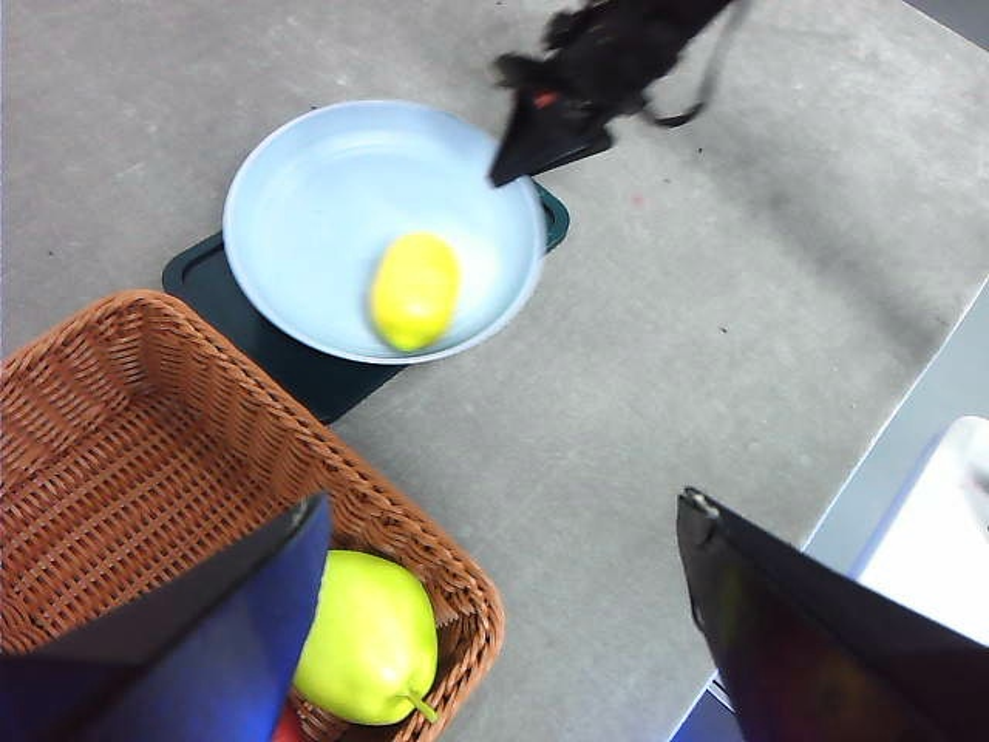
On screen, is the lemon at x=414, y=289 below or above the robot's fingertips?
The lemon at x=414, y=289 appears above the robot's fingertips in the image.
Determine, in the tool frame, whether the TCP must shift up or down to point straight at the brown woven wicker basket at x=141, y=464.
To aim directly at the brown woven wicker basket at x=141, y=464, the end effector must shift, in its own frame, down.
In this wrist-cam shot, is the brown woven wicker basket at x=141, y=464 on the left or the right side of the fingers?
It's left for the brown woven wicker basket at x=141, y=464.
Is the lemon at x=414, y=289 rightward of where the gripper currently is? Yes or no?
no
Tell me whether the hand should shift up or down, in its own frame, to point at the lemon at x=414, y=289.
For pointing at the lemon at x=414, y=289, the required vertical shift in the tool frame is down.
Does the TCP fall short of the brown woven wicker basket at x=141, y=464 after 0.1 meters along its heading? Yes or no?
yes
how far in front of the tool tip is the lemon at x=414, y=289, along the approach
It's 0.319 meters.
